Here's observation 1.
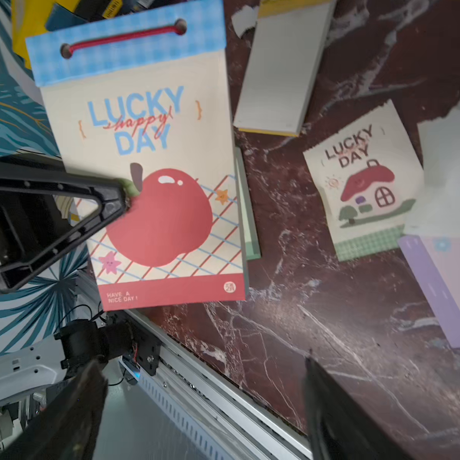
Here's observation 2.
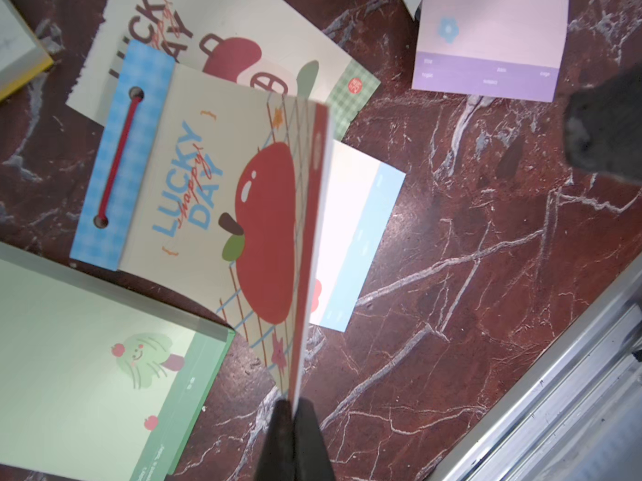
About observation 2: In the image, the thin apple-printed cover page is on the left.
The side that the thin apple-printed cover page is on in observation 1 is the left.
